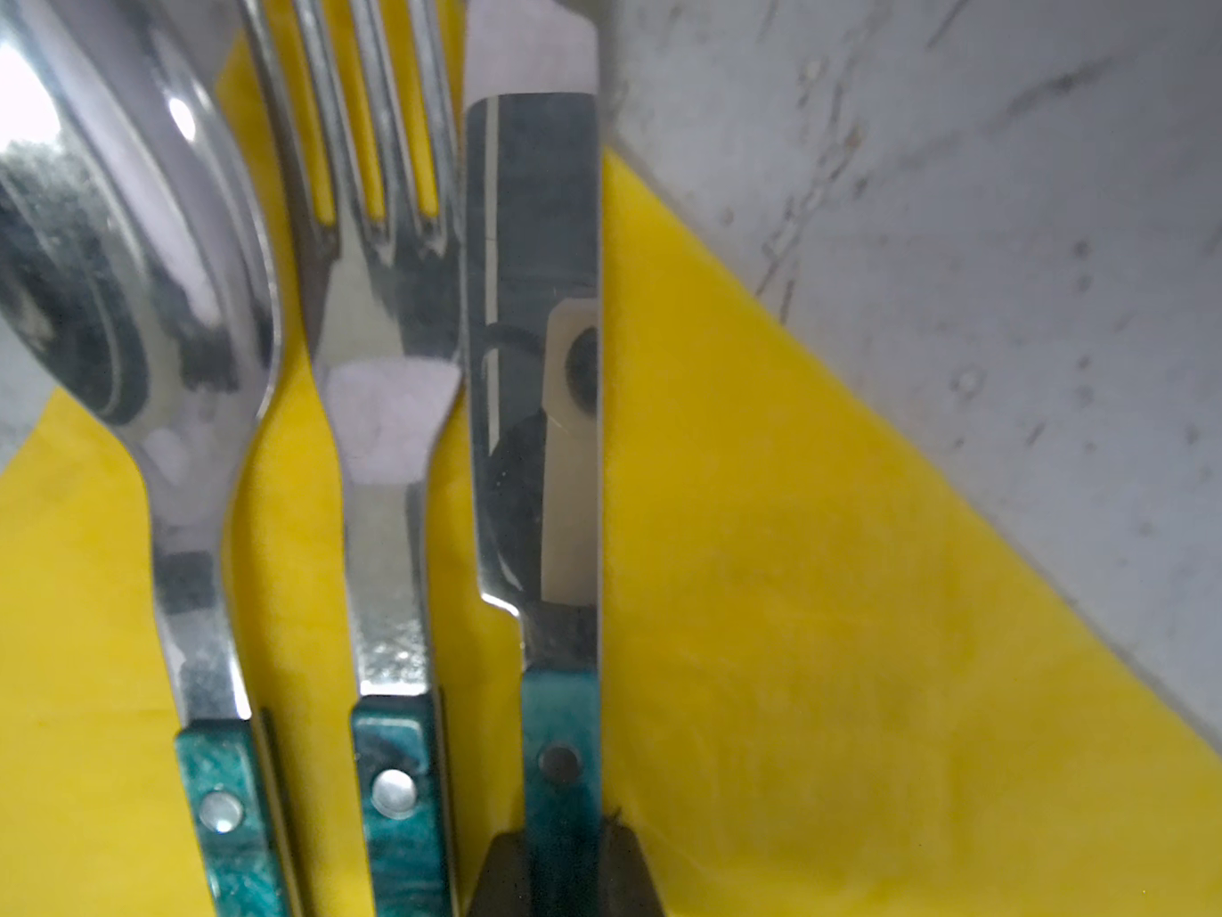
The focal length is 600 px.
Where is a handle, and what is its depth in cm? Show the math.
Position in the image: (221, 750)
Edge pixels: (215, 904), (297, 887)
Size in the image = sqrt((297 - 215)**2 + (904 - 887)**2) = 84 px
True size ~ 1.3 cm
Distance = focal length * true size / size in the image = 600 * 1.3 / 84 = 9.3 cm
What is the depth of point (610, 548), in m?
0.09
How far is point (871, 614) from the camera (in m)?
0.08
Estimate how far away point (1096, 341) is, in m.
0.08
